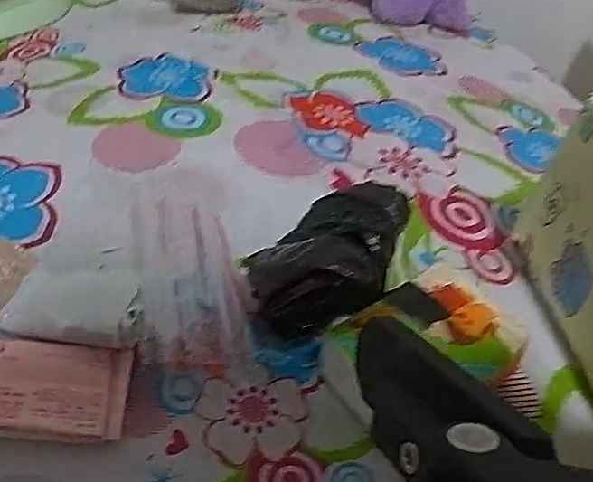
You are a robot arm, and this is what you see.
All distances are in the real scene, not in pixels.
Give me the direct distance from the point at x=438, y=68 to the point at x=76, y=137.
32.0 centimeters.
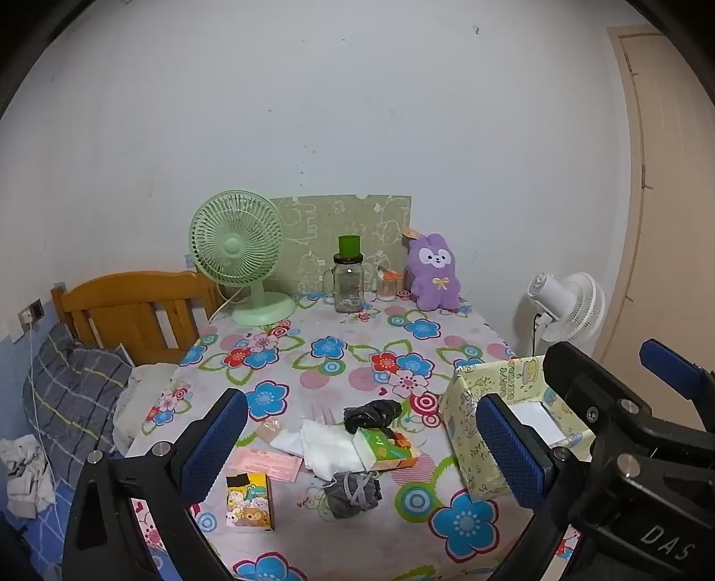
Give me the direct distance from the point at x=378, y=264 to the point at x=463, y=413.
57.1 centimeters.
